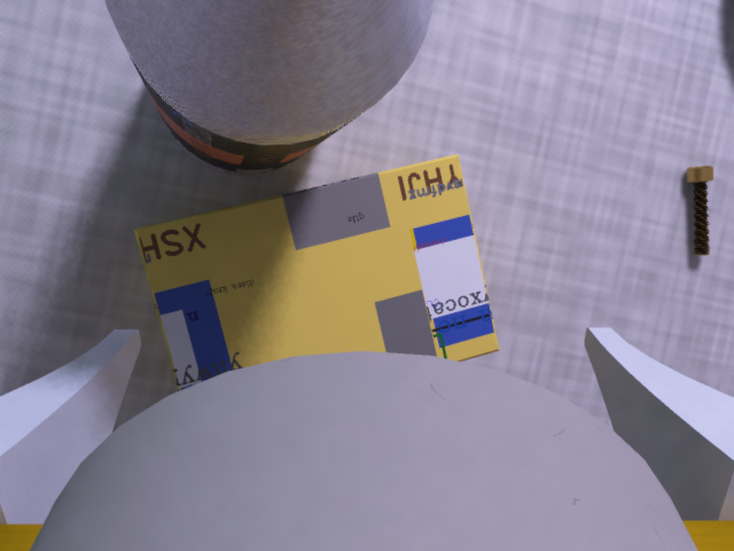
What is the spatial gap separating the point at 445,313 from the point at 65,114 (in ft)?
0.450

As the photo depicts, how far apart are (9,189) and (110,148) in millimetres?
34

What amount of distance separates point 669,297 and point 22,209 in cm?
23.7

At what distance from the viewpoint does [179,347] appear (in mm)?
207

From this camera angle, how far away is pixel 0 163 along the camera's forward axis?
22.2 centimetres

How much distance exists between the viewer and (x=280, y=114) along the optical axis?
4.57 inches

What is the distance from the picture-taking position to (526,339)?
0.265 meters

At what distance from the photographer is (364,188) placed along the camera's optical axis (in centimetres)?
21.5

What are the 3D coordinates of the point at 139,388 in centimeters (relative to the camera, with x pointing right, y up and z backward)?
(-7.7, -3.8, -23.7)

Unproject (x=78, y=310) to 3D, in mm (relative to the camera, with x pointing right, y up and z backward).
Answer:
(-95, -11, -231)

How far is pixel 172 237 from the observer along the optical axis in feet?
0.670

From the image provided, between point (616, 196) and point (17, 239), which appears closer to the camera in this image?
point (17, 239)

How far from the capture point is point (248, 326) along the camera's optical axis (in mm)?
211

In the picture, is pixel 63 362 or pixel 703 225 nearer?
pixel 63 362

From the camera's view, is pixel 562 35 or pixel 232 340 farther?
pixel 562 35

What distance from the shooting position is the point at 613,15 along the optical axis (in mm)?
262

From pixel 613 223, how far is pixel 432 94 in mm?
86
